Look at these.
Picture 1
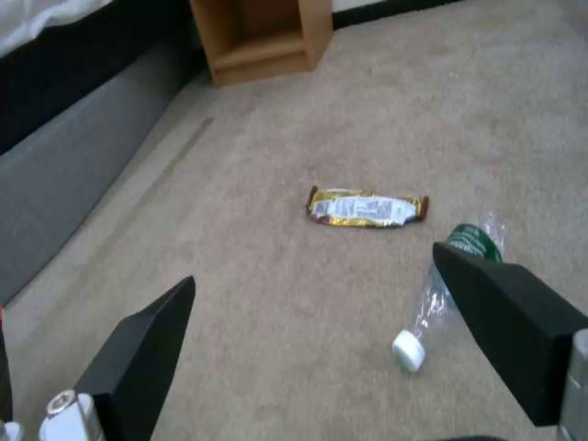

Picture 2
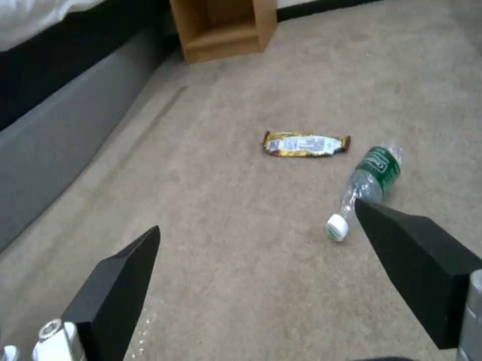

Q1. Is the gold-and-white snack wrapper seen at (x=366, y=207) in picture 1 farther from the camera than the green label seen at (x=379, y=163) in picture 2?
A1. yes

